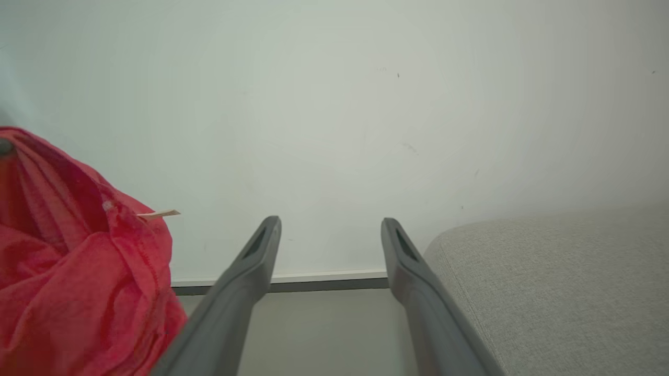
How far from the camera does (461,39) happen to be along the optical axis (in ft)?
1.698

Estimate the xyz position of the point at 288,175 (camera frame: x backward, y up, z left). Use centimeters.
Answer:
(-68.2, 9.3, 12.1)

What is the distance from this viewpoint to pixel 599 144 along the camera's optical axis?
0.569 m

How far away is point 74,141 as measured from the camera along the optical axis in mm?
697

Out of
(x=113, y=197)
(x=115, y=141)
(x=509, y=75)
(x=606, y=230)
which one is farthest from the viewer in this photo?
(x=115, y=141)

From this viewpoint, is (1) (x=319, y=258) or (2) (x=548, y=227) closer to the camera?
(2) (x=548, y=227)

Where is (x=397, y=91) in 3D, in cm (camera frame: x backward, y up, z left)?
(-57.3, 27.0, -14.7)

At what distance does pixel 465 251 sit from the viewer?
15.00 inches

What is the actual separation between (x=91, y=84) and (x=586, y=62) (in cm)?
118.1

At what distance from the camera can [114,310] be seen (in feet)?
0.580

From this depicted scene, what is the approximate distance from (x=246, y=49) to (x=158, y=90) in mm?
255

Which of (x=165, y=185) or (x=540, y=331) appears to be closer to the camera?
(x=540, y=331)

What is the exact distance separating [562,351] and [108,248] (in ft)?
1.286

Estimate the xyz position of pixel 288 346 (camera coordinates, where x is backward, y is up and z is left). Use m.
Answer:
(-0.668, -0.365, 0.118)

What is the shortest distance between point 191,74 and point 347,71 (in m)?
0.377

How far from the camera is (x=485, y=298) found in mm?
300

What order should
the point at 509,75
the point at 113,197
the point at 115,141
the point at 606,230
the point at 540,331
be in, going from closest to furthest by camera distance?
1. the point at 113,197
2. the point at 540,331
3. the point at 606,230
4. the point at 509,75
5. the point at 115,141

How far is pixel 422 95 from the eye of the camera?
0.571 meters

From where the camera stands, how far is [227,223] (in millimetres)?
763

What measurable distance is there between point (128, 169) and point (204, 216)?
0.253 m

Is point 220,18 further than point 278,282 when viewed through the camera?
No

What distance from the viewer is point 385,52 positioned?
543 millimetres

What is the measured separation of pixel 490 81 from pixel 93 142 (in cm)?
104.4
